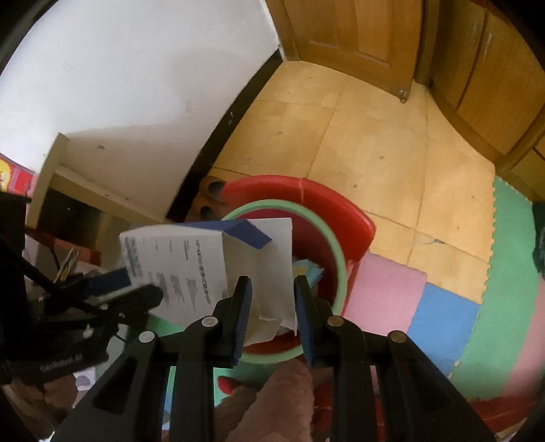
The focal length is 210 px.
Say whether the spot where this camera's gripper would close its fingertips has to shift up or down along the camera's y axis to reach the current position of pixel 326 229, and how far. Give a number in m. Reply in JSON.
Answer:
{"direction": "up", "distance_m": 0.036}

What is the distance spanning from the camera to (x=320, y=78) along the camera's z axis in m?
1.002

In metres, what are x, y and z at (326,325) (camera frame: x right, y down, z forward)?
(0.021, 0.038, 0.075)

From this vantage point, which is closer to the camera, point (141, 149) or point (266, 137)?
point (141, 149)

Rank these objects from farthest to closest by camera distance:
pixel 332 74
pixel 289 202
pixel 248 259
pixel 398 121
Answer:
pixel 332 74 → pixel 398 121 → pixel 289 202 → pixel 248 259

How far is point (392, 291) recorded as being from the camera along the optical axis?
631 millimetres

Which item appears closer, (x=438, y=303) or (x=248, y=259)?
(x=248, y=259)

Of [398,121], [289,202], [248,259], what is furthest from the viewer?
[398,121]

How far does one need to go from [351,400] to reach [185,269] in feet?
0.393

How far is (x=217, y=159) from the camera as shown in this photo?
1.026 m

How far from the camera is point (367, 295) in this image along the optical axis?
0.653 meters

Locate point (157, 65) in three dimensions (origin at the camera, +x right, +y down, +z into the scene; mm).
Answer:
(-430, -613, 516)

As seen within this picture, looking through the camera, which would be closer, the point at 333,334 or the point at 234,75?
the point at 333,334

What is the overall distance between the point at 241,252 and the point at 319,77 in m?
1.322

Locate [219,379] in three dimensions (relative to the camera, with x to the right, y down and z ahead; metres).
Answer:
(-0.229, 0.651, 0.715)

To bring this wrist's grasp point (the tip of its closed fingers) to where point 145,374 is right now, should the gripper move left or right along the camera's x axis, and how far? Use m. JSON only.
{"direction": "left", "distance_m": 0.041}

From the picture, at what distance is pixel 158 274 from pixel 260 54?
4.466 feet

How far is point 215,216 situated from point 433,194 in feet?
3.087

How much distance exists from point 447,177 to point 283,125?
838mm

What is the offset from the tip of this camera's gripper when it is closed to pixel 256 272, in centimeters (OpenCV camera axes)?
(-1.1, -0.9, 0.2)

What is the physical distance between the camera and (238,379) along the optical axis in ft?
2.342

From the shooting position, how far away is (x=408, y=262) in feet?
2.173

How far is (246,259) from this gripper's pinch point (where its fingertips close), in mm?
25

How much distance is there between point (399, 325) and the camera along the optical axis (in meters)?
0.591

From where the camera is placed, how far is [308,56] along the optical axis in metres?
1.019

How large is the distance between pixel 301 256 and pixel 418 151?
0.809 m

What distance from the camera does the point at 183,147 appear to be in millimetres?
822
